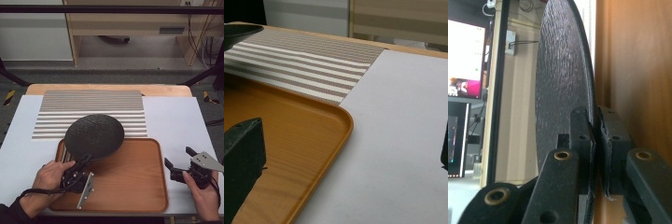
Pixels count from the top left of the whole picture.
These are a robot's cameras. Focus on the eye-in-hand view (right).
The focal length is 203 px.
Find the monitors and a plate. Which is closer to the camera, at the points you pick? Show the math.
Monitors: pixel (460, 58), depth ≈ 161.2 cm
Plate: pixel (562, 84), depth ≈ 19.0 cm
Compare the depths: 19.0 < 161.2
Answer: plate
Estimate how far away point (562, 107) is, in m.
0.193
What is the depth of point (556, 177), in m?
0.062
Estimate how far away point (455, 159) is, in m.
1.568
